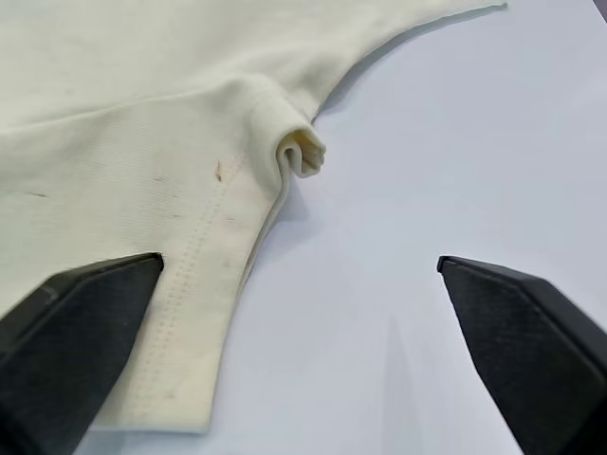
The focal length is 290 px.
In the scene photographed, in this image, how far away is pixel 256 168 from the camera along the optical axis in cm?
11.2

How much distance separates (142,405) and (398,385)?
92 millimetres

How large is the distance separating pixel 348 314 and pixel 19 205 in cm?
12.8

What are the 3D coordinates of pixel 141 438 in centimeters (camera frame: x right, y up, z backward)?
(-4.9, -5.9, -8.7)

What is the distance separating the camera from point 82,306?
0.064 m

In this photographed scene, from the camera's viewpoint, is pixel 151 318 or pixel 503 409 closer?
pixel 503 409

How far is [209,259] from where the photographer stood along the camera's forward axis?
106mm

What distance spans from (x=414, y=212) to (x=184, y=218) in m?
0.109

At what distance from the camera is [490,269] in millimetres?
74

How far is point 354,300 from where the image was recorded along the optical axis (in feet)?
0.398

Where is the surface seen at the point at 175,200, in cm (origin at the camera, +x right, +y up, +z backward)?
(-4.9, 1.6, -11.1)

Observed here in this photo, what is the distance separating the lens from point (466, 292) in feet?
0.273

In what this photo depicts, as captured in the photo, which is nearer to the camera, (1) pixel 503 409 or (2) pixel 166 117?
(1) pixel 503 409

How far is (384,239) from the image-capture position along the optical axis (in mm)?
136

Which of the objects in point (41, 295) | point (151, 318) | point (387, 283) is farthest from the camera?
point (387, 283)

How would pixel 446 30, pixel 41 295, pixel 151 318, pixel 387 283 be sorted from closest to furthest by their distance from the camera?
1. pixel 41 295
2. pixel 151 318
3. pixel 387 283
4. pixel 446 30

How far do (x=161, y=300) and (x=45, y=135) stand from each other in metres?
0.076

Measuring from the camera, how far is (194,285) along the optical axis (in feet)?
0.334

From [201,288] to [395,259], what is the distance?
86 millimetres

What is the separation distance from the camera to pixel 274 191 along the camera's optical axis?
115mm

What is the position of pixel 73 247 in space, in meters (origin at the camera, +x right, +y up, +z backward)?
(-0.082, -0.002, -0.102)
